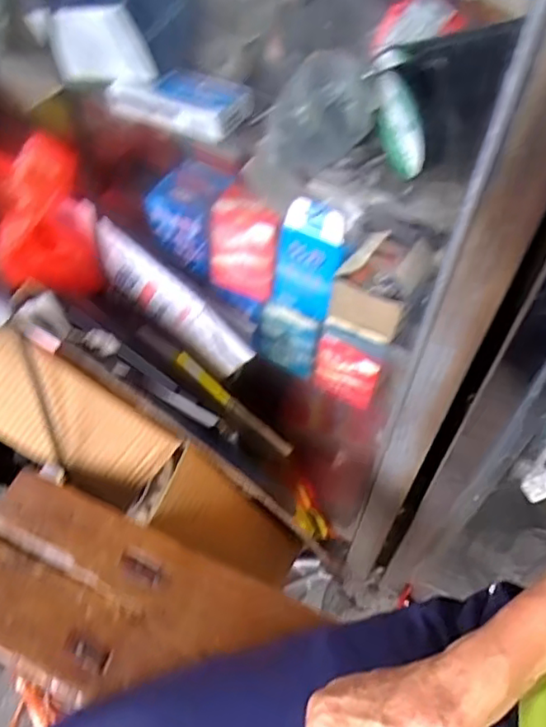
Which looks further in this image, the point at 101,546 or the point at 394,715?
the point at 101,546

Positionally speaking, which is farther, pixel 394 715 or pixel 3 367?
pixel 3 367

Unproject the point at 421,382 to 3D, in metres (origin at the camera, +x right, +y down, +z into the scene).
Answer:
(0.123, 0.016, 0.506)

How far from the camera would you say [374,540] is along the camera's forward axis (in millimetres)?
836

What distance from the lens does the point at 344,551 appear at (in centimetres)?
91.2

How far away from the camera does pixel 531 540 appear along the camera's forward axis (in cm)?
79.2

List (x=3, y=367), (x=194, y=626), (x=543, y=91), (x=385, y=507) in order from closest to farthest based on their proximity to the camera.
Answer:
(x=543, y=91)
(x=194, y=626)
(x=3, y=367)
(x=385, y=507)

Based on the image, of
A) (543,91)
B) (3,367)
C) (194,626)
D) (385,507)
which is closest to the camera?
(543,91)

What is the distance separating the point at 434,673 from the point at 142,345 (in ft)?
1.40

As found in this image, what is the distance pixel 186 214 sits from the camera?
53.9cm

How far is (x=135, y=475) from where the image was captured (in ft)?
1.99

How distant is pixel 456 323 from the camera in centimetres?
43.8

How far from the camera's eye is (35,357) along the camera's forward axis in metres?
0.55

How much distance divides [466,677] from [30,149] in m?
0.50

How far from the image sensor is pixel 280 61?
0.47 metres

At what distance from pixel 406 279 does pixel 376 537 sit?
46.7 centimetres

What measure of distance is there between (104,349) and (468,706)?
368 millimetres

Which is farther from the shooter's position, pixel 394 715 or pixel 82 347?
pixel 82 347

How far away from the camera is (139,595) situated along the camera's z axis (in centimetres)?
51.6

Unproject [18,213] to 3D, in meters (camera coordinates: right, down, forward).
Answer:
(-0.217, -0.128, 0.518)

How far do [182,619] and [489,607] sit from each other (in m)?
0.24

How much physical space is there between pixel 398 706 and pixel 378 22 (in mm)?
442

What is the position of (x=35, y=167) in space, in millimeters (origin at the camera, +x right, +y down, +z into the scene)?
(-202, -167, 516)
